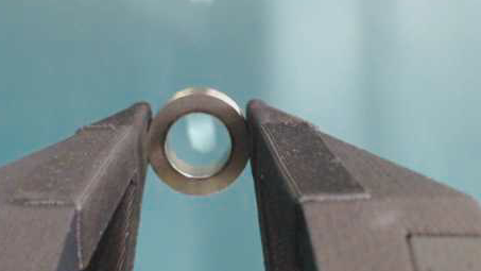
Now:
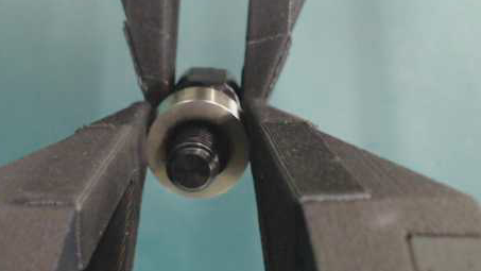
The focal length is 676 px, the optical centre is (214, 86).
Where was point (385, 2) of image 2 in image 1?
out of view
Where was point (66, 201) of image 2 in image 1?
on the gripper
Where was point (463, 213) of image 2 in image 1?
on the gripper
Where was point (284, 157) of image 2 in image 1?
on the gripper
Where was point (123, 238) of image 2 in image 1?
on the gripper
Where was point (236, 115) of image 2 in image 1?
moved
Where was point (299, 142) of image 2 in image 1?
on the gripper
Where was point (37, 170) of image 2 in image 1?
on the gripper
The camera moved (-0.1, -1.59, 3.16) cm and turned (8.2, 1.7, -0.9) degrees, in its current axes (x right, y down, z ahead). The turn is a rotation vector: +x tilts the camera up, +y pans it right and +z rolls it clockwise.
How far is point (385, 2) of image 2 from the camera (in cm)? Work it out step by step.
Same point in image 1: out of view, so can't triangulate
Depth ≈ 35.9 cm
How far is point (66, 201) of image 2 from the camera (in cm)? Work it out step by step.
Same point in image 1: it moves with the camera, so can't triangulate
Depth ≈ 9.0 cm
